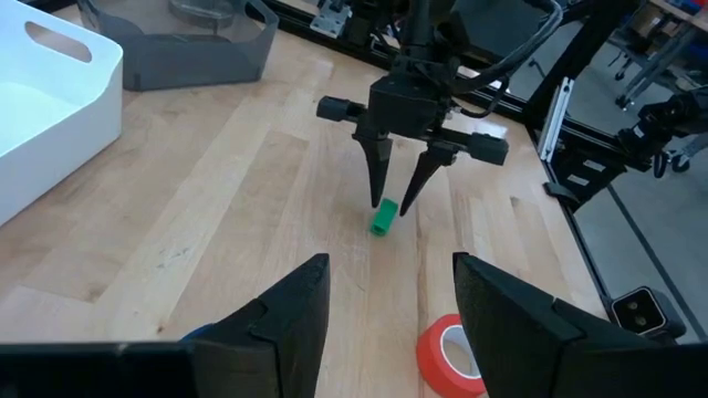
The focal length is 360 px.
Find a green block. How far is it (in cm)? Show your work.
Pixel: (383, 217)
Edge pixels: (375, 235), (392, 200)
Size in pixels = √((392 − 375)² + (235 − 200)²) = 39 px
True size ≈ 4.1 cm
Depth = focal length × true size ÷ size in pixels = 360 × 4.1 ÷ 39 = 37.8 cm
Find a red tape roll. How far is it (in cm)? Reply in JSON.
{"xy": [449, 353], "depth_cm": 28.5}
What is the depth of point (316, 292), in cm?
8.3
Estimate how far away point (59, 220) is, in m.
0.262
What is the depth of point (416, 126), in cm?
27.9
